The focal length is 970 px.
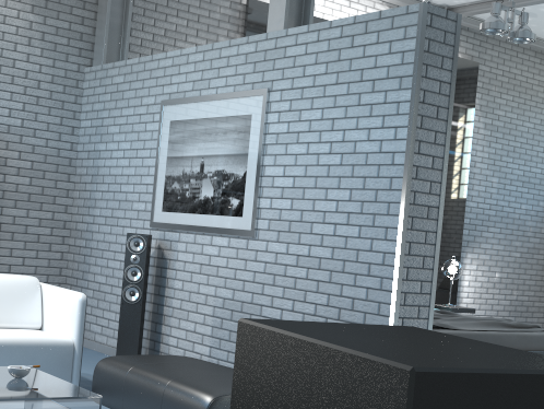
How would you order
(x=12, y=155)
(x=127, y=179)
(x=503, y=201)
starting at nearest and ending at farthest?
(x=127, y=179) < (x=12, y=155) < (x=503, y=201)

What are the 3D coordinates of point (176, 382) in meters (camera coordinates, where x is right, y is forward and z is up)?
(-0.49, 5.00, -0.91)

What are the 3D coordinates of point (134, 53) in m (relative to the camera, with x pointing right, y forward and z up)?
(-1.29, 9.43, 1.43)

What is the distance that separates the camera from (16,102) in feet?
28.9

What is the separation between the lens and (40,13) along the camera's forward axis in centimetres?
890

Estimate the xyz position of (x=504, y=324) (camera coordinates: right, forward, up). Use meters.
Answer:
(2.29, 9.38, -1.18)

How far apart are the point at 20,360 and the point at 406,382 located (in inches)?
221

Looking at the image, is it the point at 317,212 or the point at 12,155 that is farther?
the point at 12,155

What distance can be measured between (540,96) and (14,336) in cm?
889

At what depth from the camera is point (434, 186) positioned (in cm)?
553

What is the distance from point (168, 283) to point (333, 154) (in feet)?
7.00

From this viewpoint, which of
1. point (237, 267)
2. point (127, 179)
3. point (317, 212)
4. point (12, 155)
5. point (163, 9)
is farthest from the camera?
point (163, 9)

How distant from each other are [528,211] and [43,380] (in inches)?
359

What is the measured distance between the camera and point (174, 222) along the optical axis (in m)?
7.50

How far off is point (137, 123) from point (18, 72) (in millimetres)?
1352

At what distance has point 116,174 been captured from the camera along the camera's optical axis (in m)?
8.42

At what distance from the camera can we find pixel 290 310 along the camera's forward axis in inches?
244

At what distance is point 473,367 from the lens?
0.53 m

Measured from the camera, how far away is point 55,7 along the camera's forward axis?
898 cm

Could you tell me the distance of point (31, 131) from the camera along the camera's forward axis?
29.1 feet

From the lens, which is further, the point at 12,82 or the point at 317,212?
the point at 12,82

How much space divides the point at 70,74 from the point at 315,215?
3.86 meters

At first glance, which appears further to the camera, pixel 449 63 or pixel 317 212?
pixel 317 212
